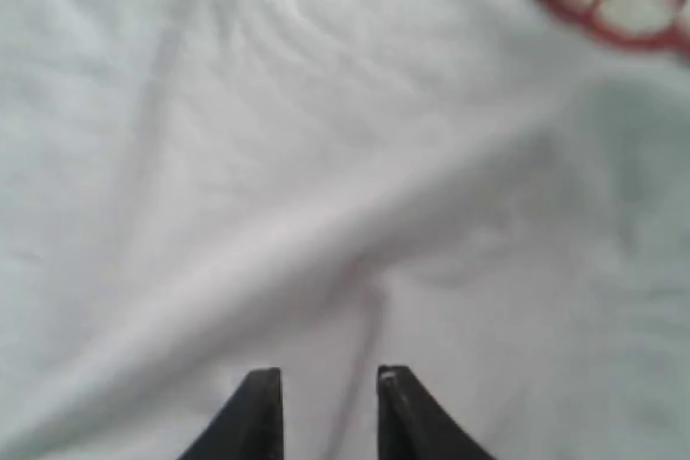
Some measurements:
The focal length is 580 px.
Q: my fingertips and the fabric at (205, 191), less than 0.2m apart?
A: yes
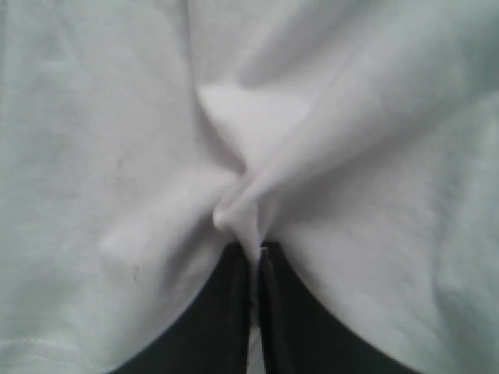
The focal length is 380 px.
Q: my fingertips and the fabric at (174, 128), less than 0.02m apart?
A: no
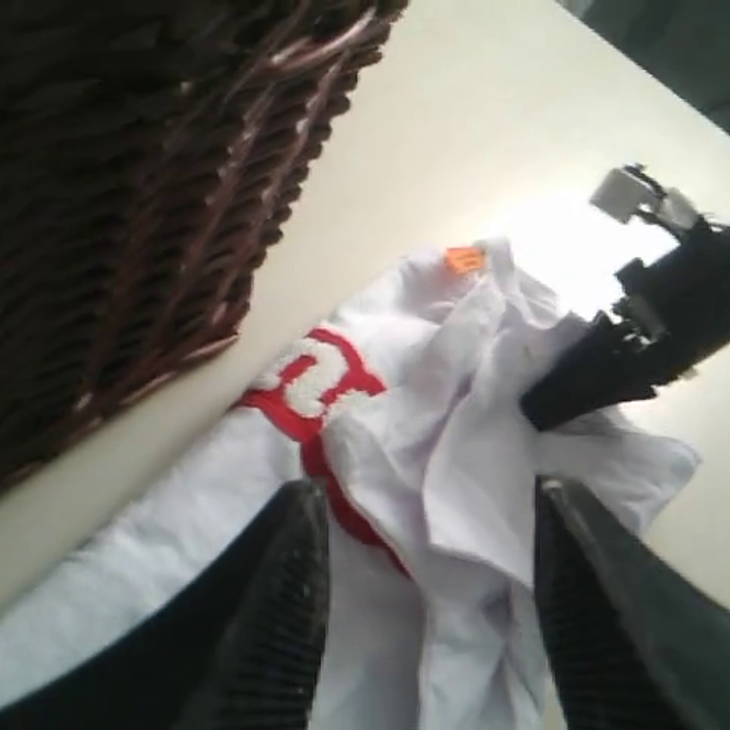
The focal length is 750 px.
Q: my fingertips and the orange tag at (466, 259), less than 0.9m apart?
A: yes
